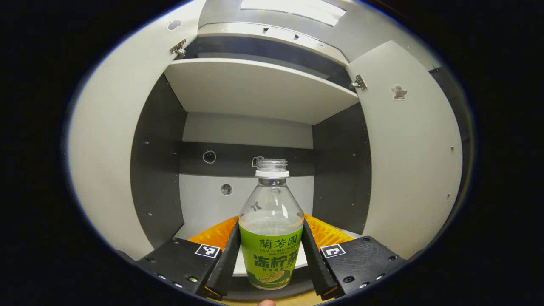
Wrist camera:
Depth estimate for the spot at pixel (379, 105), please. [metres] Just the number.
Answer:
0.230
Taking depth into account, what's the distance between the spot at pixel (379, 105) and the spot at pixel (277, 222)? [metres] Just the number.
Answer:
0.338
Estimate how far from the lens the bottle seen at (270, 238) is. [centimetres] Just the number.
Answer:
8.9
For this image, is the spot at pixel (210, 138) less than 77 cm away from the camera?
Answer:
yes
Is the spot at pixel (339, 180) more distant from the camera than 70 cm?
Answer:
no
